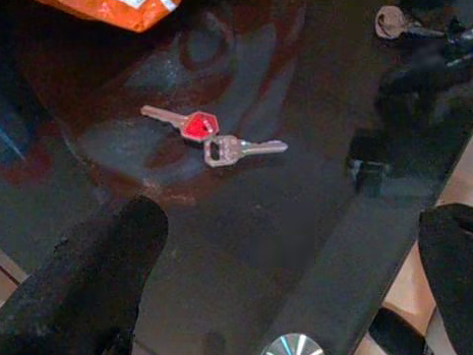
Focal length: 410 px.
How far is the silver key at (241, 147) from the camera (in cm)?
23.4
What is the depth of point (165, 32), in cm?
28.1
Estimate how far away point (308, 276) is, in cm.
20.8
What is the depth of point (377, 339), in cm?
72.1
